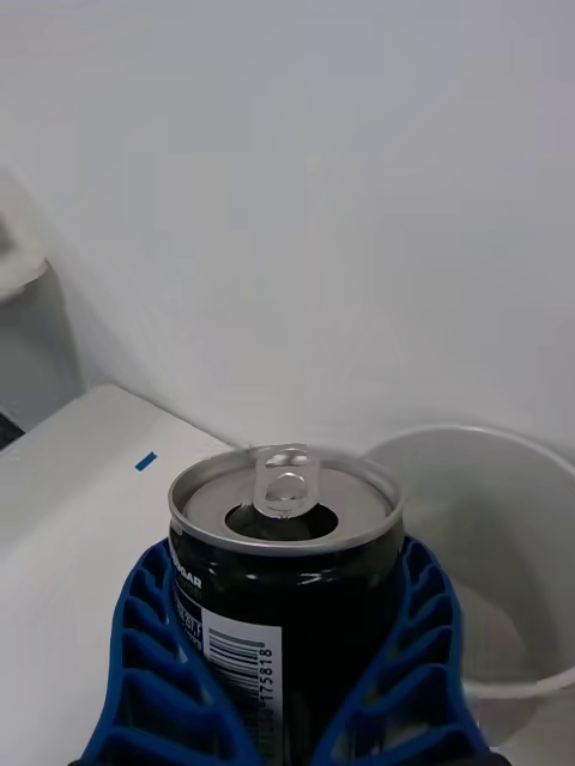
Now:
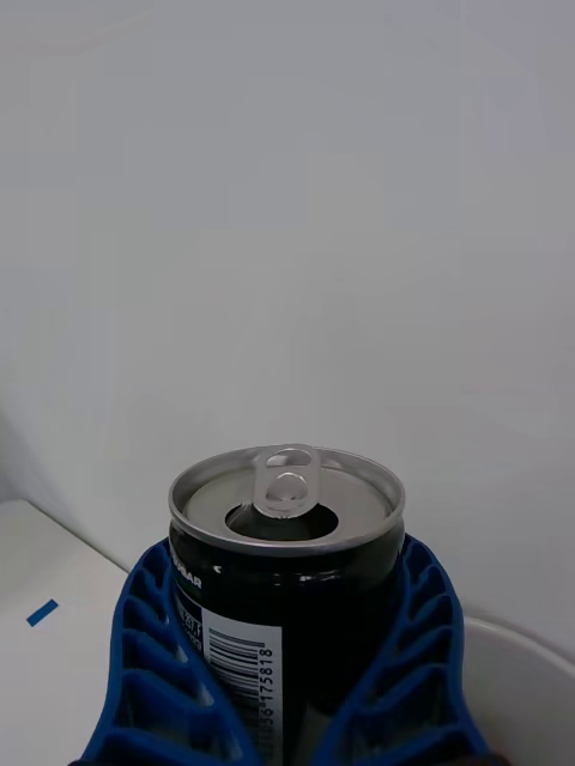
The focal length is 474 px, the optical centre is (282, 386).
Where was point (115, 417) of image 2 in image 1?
[196, 299]
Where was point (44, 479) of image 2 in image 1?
[130, 362]
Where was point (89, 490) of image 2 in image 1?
[171, 366]
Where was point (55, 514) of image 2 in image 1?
[140, 391]
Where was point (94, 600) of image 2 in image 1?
[183, 452]
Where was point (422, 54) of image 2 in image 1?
out of view
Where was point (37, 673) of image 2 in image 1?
[151, 500]
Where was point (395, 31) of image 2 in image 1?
out of view
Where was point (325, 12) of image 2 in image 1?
out of view
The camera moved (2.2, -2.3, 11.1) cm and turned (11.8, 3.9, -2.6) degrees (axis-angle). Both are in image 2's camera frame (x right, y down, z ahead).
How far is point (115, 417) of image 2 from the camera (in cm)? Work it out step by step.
Match in image 1: (196, 299)
Lens distortion: small
Without the rotation = (196, 299) rotated by (-11.8, -3.9, 2.6) degrees = (166, 393)
Disparity in x = 166 - 115 = 51 px
Pixels from centre = 166 - 282 = -116 px
Depth = (focal length * move right - pixels from centre * move ahead) / disparity = (474 * 2.2 - (-116) * 11.1) / 51 = (1042.8 - (-1287.6)) / 51 = 2330.4 / 51 = 45.7 cm
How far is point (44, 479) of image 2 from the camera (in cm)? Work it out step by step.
Match in image 1: (130, 362)
Lens distortion: small
Without the rotation = (130, 362) rotated by (-11.8, -3.9, 2.6) degrees = (91, 453)
Disparity in x = 91 - 44 = 47 px
Pixels from centre = 91 - 282 = -191 px
Depth = (focal length * move right - pixels from centre * move ahead) / disparity = (474 * 2.2 - (-191) * 11.1) / 47 = (1042.8 - (-2120.1)) / 47 = 3162.9 / 47 = 67.3 cm
